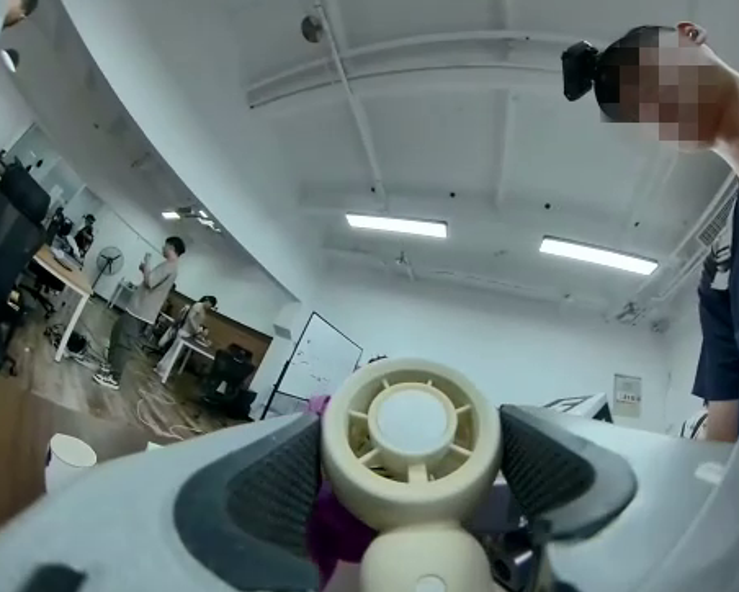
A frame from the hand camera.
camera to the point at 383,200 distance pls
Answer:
Approx. 2904 millimetres.
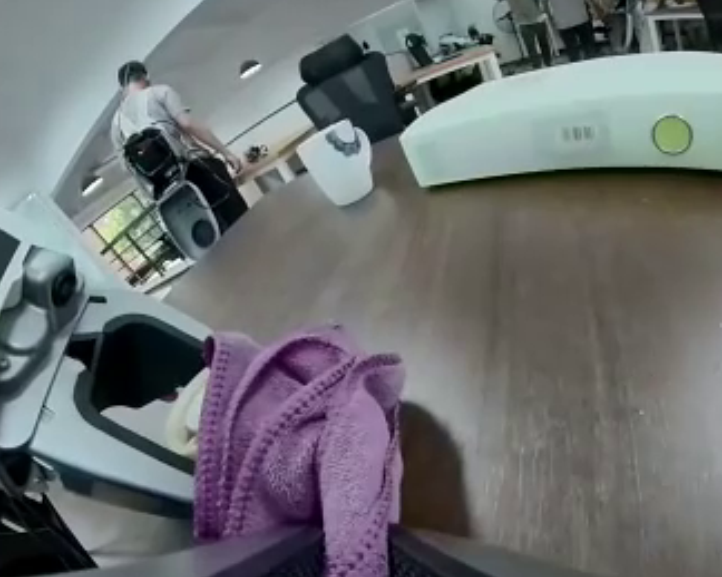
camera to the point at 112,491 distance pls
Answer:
Approx. 102 millimetres.
